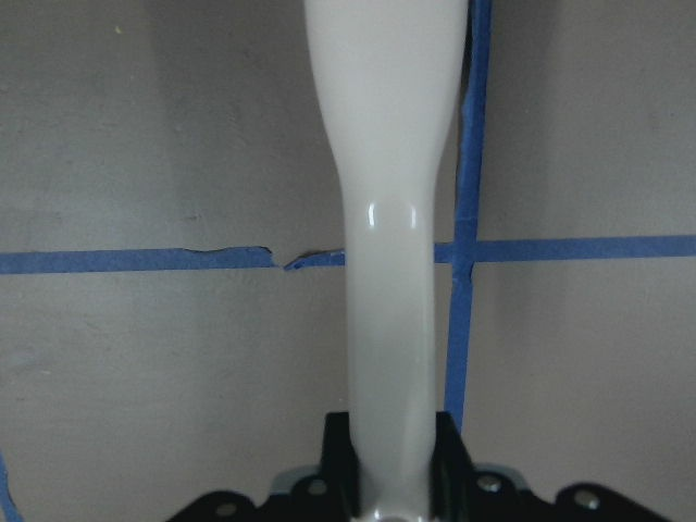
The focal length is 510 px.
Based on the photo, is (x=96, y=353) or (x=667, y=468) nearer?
(x=96, y=353)

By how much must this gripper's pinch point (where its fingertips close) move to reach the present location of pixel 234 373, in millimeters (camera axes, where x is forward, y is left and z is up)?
(81, 67, 5)

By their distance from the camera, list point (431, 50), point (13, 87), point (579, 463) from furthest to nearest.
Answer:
point (579, 463), point (13, 87), point (431, 50)

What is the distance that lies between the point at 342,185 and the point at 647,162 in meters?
0.15

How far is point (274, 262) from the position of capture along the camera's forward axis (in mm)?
221

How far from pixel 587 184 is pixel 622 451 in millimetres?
147

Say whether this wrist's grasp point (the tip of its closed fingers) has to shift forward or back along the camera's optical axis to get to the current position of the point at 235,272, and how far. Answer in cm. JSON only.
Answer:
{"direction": "forward", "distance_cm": 6.2}

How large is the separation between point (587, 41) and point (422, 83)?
4.29 inches

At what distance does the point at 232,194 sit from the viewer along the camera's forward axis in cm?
20.9

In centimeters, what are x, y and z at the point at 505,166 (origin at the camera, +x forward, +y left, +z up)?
(20.5, -6.3, 3.9)

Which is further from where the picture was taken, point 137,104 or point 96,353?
point 96,353

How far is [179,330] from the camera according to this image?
23.3cm

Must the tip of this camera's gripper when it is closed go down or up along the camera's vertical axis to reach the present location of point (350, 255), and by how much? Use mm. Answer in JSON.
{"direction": "up", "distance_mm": 60}

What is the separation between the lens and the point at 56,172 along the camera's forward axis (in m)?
0.20

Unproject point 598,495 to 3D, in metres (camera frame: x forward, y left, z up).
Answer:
(0.104, -0.051, -0.048)

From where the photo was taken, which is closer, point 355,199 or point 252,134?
point 355,199

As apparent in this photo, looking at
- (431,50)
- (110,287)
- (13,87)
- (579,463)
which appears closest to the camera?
(431,50)

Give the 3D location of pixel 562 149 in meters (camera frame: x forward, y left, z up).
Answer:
(0.203, -0.086, 0.046)

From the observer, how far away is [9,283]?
0.22 m

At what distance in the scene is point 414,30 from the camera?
11.4cm

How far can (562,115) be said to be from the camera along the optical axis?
0.20m

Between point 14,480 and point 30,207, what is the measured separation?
155 mm

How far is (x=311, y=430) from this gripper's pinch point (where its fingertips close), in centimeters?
10.3

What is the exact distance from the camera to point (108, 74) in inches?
7.53

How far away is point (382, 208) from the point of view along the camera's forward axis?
123 millimetres

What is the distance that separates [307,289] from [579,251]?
12.0 cm

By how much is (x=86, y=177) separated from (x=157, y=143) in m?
0.03
